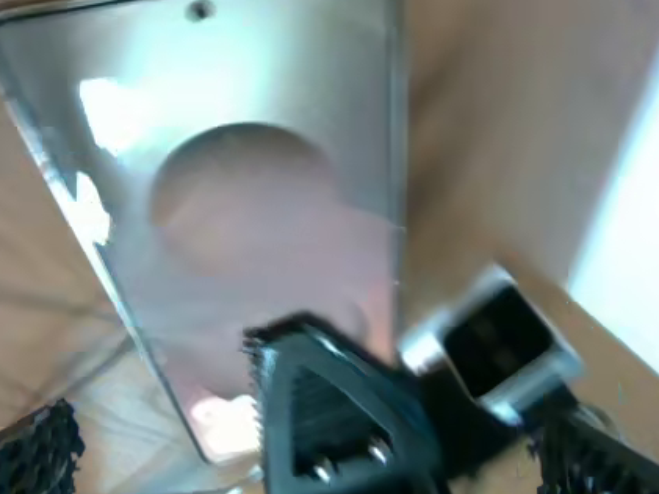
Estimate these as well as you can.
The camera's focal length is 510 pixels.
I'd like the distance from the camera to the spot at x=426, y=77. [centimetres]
32 cm.
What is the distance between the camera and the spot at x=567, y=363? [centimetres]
19 cm.
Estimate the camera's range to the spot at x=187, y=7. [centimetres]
21 cm.
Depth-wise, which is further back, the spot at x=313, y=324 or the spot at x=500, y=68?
The spot at x=500, y=68.
